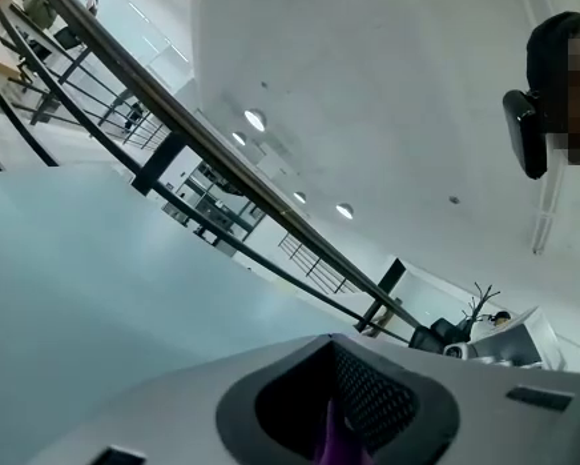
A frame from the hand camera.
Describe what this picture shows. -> It is a tilted view of a bright indoor space with a white ceiling, round lights, a dark railing, and a pale surface with a dark-rimmed opening in the foreground.
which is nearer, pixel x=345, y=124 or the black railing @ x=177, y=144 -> The black railing @ x=177, y=144 is closer.
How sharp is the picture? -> The picture is somewhat soft, with fine details blurred.
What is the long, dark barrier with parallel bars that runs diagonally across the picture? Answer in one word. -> Railing
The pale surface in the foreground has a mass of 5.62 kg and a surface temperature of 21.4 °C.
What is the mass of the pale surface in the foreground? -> The pale surface in the foreground has a mass of 5.62 kg.
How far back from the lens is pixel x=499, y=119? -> The camera is 1.44 m from pixel x=499, y=119.
